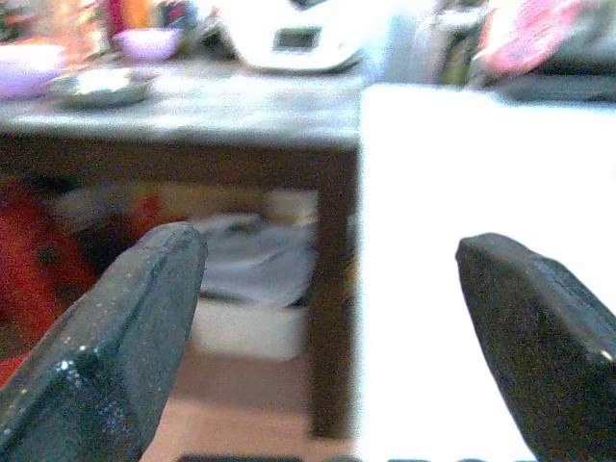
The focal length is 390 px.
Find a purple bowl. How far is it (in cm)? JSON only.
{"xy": [141, 43], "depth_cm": 90.4}
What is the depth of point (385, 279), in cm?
21.4
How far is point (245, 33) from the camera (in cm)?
82.1
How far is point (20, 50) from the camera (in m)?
0.661
